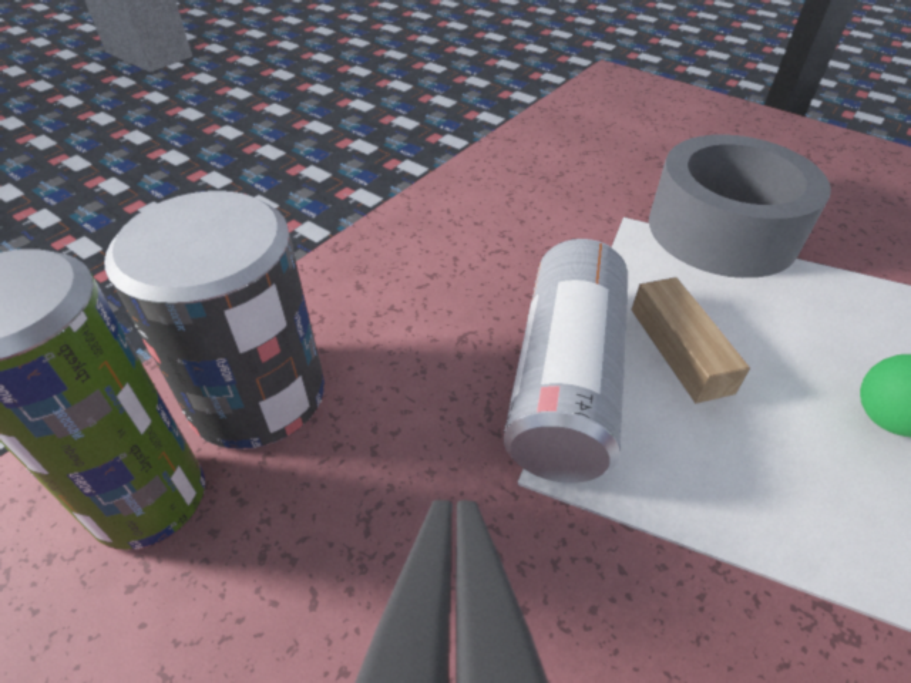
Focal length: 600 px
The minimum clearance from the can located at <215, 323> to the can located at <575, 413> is 0.10 meters.
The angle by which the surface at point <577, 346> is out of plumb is 90°.
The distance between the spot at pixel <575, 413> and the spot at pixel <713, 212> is 0.20 meters.
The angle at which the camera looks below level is 47°.
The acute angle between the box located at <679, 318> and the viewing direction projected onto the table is 16°.
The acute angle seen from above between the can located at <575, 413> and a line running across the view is 77°.
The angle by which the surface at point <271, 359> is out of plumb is 0°.
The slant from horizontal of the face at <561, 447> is 90°.
